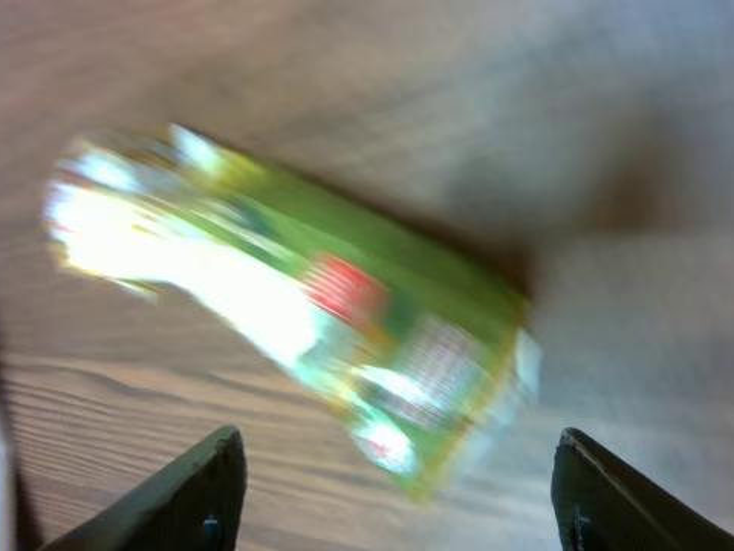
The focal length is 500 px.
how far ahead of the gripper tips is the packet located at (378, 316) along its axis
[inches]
2.0 inches along the approach axis.
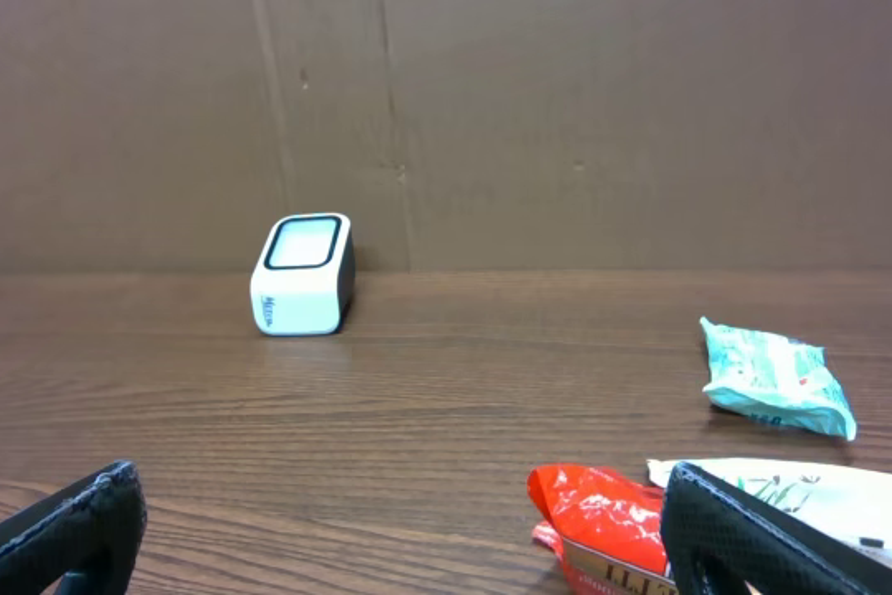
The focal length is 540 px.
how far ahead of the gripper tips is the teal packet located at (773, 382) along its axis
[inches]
9.0 inches along the approach axis.
